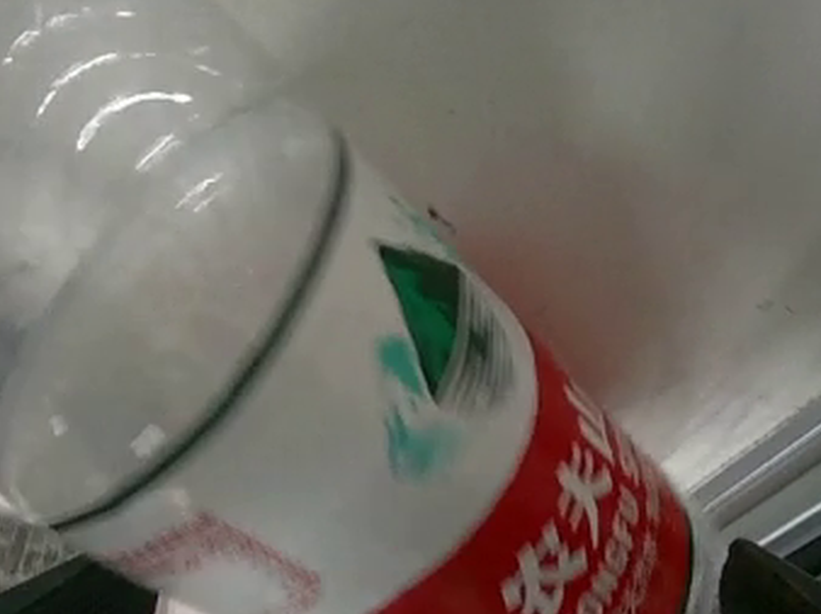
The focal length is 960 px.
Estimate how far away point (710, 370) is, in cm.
17.7
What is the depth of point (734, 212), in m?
0.147
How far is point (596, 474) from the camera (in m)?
0.131
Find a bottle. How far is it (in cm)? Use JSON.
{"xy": [409, 501], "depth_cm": 11.3}
